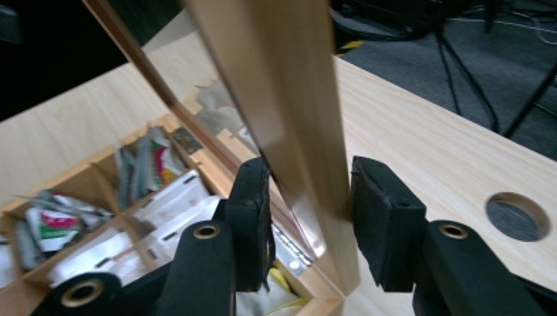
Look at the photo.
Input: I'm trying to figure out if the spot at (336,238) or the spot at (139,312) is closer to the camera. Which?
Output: The spot at (139,312)
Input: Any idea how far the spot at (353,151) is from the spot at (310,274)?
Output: 18.4 cm
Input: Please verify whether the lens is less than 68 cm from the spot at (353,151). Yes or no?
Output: Yes
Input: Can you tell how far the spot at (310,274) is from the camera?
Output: 18.5 cm
